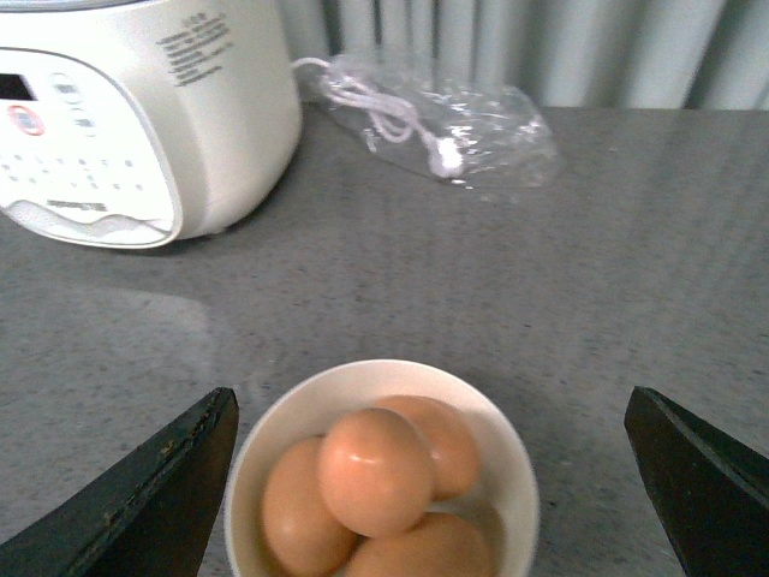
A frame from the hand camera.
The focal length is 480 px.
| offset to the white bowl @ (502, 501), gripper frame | 3.9 centimeters right, 9.8 centimeters down, 4.8 centimeters forward |
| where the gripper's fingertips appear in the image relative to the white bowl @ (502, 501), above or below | above |
